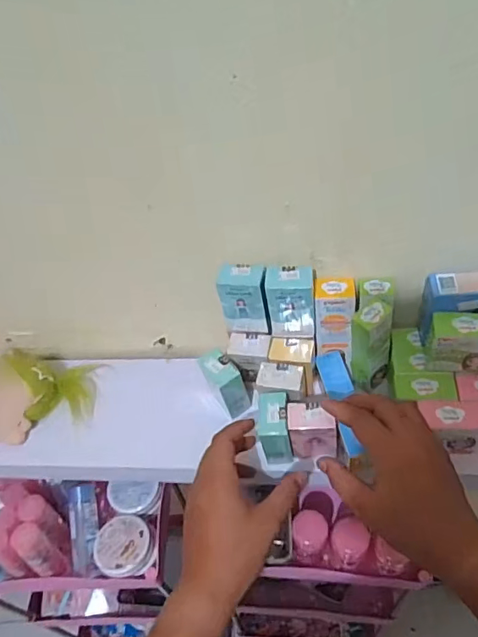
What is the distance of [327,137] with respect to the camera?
55.7cm

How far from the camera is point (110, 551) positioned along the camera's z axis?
66.1 centimetres

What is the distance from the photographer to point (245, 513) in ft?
1.411

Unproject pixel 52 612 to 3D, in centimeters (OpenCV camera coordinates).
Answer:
(-33.4, 52.8, 87.9)

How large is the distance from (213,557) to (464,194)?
0.472 metres

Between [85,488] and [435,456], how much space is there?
1.639ft

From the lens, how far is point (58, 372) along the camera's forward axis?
0.629 metres

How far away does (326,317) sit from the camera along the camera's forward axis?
0.524 meters

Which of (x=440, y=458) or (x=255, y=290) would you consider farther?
(x=255, y=290)

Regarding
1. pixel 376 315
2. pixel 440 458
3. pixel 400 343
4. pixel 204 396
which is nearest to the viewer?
pixel 440 458

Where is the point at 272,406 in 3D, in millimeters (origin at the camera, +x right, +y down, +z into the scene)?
(34, 89, 491)

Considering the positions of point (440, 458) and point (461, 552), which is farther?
point (440, 458)

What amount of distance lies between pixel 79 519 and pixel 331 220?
0.533 metres

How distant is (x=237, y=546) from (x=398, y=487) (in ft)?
0.481

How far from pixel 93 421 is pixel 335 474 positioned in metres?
0.322

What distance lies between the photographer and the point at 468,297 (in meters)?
0.468

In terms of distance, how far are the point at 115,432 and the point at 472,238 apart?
1.612 ft

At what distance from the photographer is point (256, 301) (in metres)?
0.509

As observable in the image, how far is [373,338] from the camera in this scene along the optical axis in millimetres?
488

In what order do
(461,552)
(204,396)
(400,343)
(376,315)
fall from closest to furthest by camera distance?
(461,552) < (376,315) < (400,343) < (204,396)

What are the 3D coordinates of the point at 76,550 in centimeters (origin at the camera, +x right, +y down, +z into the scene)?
(-22.5, 32.2, 68.0)

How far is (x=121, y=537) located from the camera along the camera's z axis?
0.671 m
